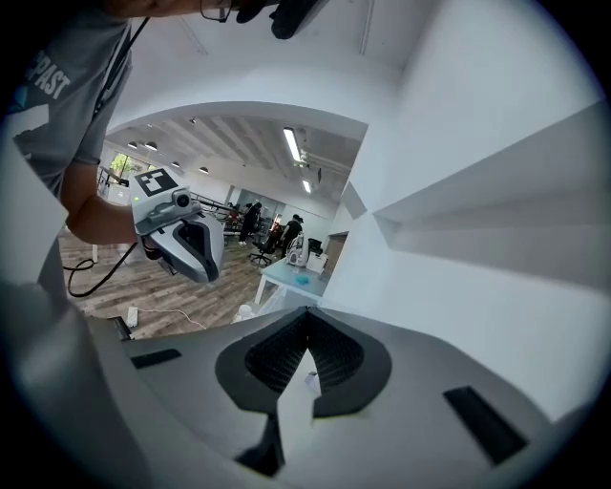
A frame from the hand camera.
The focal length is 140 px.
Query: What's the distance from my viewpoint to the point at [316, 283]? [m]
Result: 1.576 m
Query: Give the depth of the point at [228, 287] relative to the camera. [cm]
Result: 205.1 cm
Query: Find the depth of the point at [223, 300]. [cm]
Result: 171.3 cm
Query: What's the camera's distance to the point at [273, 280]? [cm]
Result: 133.4 cm
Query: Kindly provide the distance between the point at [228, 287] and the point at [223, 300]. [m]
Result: 0.363 m
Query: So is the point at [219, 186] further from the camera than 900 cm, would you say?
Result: no
